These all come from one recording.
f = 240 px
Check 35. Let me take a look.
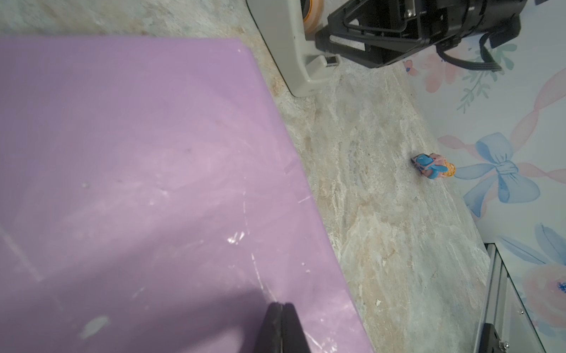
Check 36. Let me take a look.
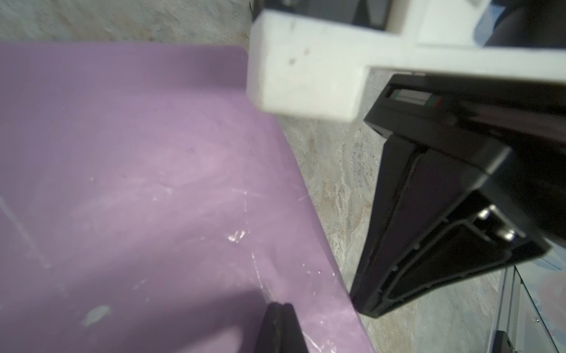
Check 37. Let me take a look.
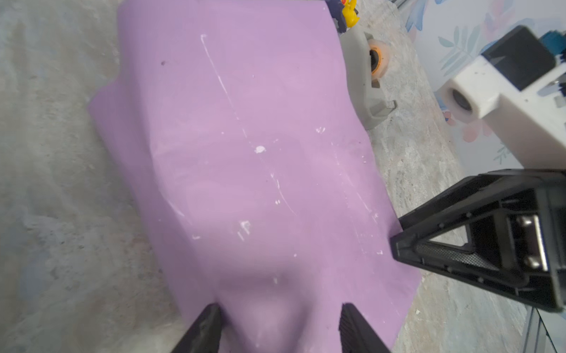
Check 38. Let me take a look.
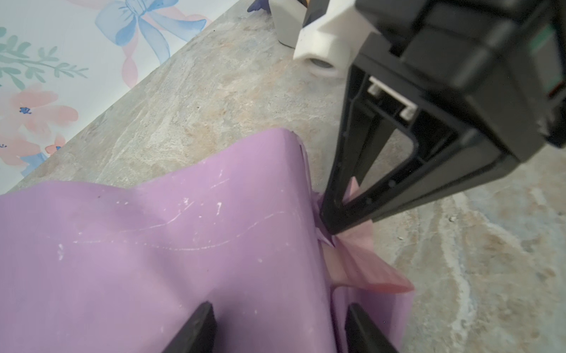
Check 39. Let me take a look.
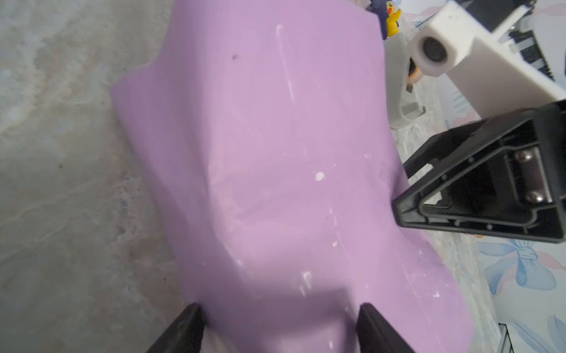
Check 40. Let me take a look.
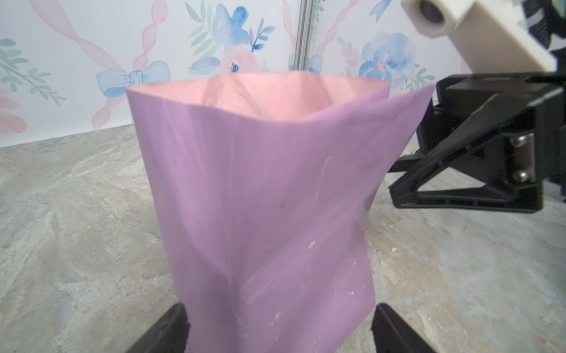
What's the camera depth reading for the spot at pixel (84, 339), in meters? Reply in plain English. The spot at pixel (84, 339) lies at roughly 0.189 m from the camera.
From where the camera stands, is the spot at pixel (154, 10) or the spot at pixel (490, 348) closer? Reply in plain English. The spot at pixel (154, 10) and the spot at pixel (490, 348) differ in depth, and the closer of them is the spot at pixel (490, 348).
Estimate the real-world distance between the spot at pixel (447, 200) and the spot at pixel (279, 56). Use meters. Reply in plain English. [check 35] The real-world distance between the spot at pixel (447, 200) and the spot at pixel (279, 56) is approximately 0.402 m.
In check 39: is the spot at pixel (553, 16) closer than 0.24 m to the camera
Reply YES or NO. NO
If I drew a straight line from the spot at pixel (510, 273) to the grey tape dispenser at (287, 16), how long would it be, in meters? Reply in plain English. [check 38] A straight line from the spot at pixel (510, 273) to the grey tape dispenser at (287, 16) would be 0.299 m long.
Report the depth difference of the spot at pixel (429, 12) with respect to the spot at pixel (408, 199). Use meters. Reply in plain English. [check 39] The additional distance from the camera to the spot at pixel (429, 12), beyond the spot at pixel (408, 199), is 0.500 m.
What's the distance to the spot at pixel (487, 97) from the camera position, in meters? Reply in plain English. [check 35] The depth of the spot at pixel (487, 97) is 0.473 m.
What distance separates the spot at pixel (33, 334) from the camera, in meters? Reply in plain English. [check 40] Along the camera's viewing axis, the spot at pixel (33, 334) is 0.189 m out.
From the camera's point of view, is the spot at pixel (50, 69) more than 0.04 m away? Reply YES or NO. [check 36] YES
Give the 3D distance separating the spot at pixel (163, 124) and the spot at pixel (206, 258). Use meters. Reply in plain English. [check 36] As the crow flies, the spot at pixel (163, 124) to the spot at pixel (206, 258) is 0.048 m.
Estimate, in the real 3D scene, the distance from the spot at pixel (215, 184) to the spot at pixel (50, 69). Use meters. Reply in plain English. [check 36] Straight-line distance, the spot at pixel (215, 184) to the spot at pixel (50, 69): 0.059 m.
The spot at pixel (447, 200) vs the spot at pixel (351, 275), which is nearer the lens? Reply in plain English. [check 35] From the camera's viewpoint, the closer of the spot at pixel (447, 200) and the spot at pixel (351, 275) is the spot at pixel (351, 275).
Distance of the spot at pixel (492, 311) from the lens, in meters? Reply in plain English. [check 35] Along the camera's viewing axis, the spot at pixel (492, 311) is 0.430 m out.
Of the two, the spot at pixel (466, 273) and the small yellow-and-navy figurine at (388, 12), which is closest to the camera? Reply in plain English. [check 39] In the depth comparison of the spot at pixel (466, 273) and the small yellow-and-navy figurine at (388, 12), the closer one is the small yellow-and-navy figurine at (388, 12).
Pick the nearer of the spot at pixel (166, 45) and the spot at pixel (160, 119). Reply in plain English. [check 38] Of the spot at pixel (160, 119) and the spot at pixel (166, 45), the one nearer the lens is the spot at pixel (160, 119).
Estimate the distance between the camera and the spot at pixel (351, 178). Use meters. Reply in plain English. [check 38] Relative to the camera, the spot at pixel (351, 178) sits at a depth of 0.127 m.
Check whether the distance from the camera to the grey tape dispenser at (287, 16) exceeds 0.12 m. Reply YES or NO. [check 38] YES
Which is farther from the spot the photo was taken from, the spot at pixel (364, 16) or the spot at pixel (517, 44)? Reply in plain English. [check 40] Between the spot at pixel (364, 16) and the spot at pixel (517, 44), the one lying at greater depth is the spot at pixel (364, 16).
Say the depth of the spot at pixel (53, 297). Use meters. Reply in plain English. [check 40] The distance between the lens and the spot at pixel (53, 297) is 0.213 m.
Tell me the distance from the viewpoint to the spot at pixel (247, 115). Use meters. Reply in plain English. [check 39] The spot at pixel (247, 115) appears at a camera distance of 0.070 m.
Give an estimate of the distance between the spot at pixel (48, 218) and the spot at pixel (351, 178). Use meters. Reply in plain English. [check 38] The spot at pixel (351, 178) lies at a distance from the spot at pixel (48, 218) of about 0.151 m.
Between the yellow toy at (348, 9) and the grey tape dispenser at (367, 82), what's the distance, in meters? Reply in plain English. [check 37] The distance from the yellow toy at (348, 9) to the grey tape dispenser at (367, 82) is 0.127 m.
